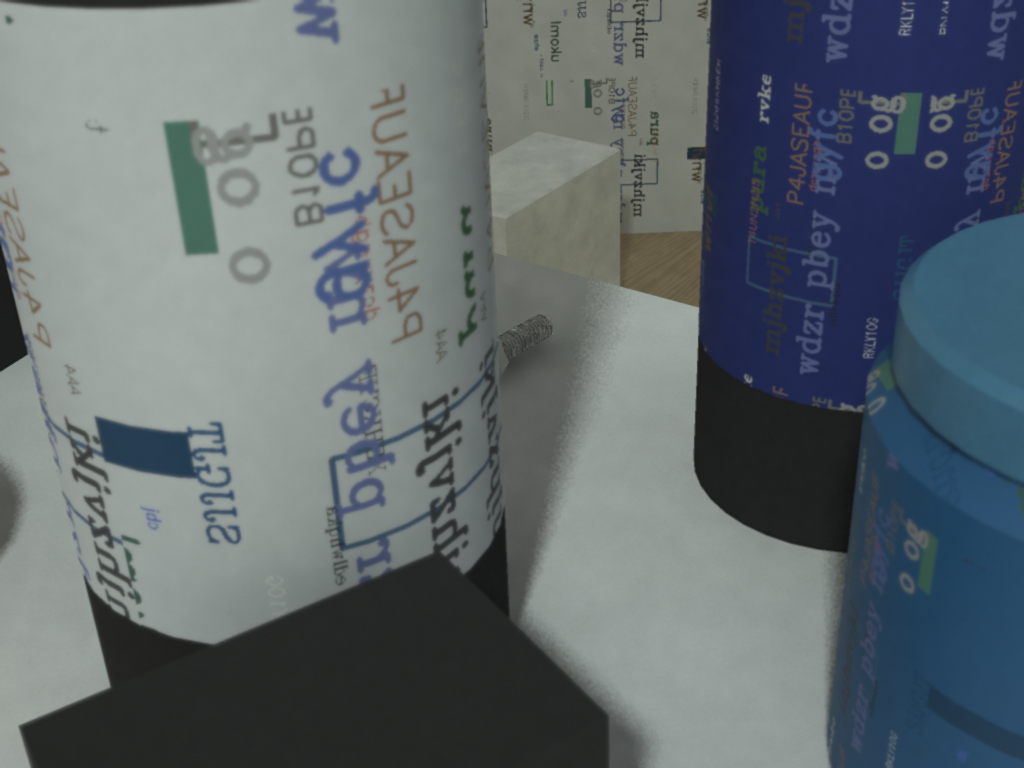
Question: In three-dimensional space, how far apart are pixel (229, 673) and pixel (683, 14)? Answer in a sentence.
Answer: Measured point to point, pixel (229, 673) and pixel (683, 14) are 2465 mm apart.

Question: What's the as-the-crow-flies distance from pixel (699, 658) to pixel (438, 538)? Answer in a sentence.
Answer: The vector from pixel (699, 658) to pixel (438, 538) has a length of 78 mm.

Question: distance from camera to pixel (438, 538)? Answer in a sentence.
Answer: Pixel (438, 538) lies at roughly 251 mm from the camera.

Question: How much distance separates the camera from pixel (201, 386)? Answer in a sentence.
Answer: Pixel (201, 386) is at a depth of 218 mm.

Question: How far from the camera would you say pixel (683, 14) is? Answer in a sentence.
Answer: Pixel (683, 14) has a depth from the camera of 2531 mm.

